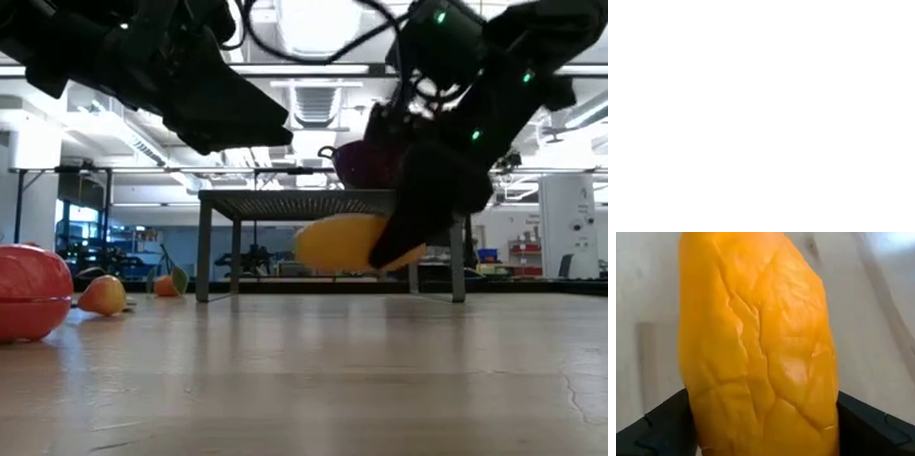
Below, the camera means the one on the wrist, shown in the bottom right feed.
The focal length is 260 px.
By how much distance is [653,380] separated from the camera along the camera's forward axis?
140 millimetres

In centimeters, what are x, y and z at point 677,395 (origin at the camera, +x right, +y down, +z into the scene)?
(-3.1, 1.8, 8.9)

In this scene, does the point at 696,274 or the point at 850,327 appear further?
the point at 850,327

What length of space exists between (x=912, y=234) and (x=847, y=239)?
2.25 inches

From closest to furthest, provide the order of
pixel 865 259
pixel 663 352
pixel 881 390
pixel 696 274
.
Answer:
1. pixel 696 274
2. pixel 663 352
3. pixel 881 390
4. pixel 865 259

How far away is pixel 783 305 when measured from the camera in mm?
77

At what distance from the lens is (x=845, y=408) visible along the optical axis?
0.271 ft

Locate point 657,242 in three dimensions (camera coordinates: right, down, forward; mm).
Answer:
(-73, -70, 172)

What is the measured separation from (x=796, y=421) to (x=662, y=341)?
0.11 meters

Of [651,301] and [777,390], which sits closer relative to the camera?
[777,390]

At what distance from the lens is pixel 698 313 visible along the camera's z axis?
0.08 m

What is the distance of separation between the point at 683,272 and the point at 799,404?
5.6cm

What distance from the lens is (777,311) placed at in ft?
0.25

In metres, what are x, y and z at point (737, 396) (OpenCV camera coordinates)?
(-0.008, 0.014, 0.071)

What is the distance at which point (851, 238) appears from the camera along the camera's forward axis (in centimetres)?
20.8

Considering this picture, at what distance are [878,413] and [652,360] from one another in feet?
0.39

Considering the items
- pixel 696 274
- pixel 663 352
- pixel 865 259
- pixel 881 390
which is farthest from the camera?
pixel 865 259

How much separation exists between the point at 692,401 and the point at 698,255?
0.05m

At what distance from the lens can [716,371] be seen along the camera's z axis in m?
0.07

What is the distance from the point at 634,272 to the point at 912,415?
0.640ft

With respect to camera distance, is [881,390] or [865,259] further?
[865,259]

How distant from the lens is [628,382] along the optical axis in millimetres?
137

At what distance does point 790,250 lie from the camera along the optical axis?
0.288 feet
